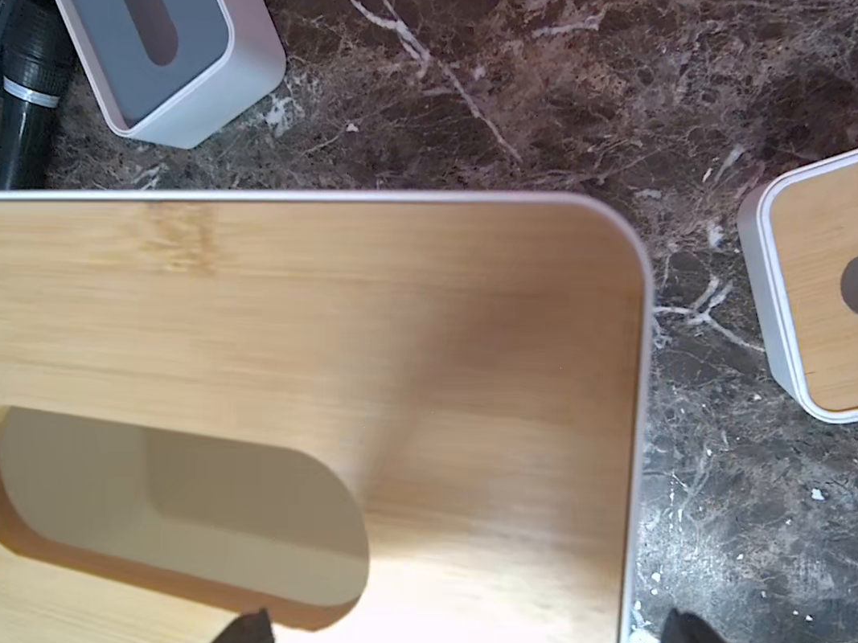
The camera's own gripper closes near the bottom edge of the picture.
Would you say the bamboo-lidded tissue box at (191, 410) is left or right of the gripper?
Left.
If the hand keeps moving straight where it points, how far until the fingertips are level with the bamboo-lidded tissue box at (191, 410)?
34 millimetres.
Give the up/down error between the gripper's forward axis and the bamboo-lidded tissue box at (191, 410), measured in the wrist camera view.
Up by 22 millimetres.
